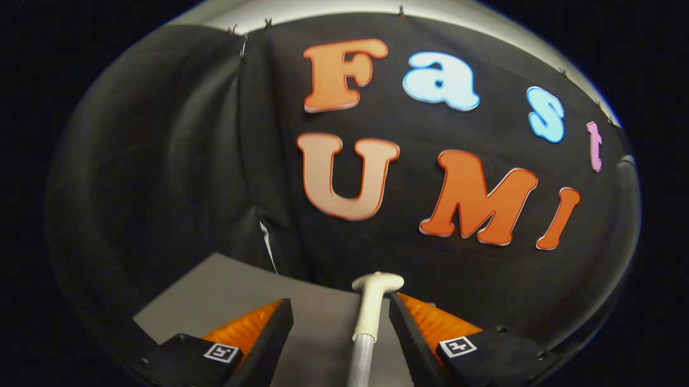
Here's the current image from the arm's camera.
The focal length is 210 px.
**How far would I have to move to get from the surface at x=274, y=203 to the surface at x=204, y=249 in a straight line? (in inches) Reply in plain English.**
From the surface at x=274, y=203 to the surface at x=204, y=249 it is 13.8 inches.

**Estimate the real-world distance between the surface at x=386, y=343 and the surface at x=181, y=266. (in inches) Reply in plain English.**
The vector from the surface at x=386, y=343 to the surface at x=181, y=266 has a length of 26.5 inches.

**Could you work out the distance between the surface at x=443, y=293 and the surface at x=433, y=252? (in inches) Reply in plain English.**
The surface at x=443, y=293 and the surface at x=433, y=252 sit about 8.7 inches from each other.

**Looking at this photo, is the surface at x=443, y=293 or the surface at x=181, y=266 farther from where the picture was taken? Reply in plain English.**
From the camera's viewpoint, the farther of the surface at x=443, y=293 and the surface at x=181, y=266 is the surface at x=443, y=293.

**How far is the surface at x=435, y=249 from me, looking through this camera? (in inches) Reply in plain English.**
The image puts the surface at x=435, y=249 at a depth of 23.6 inches.

